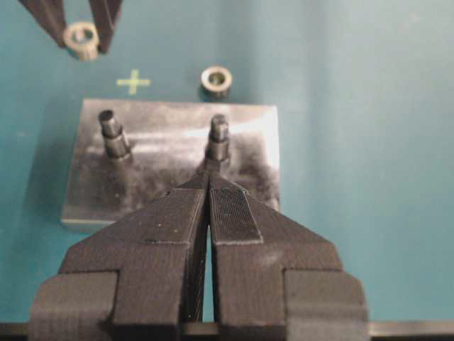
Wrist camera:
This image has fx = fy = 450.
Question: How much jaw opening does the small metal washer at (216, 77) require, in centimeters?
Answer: 2.7 centimetres

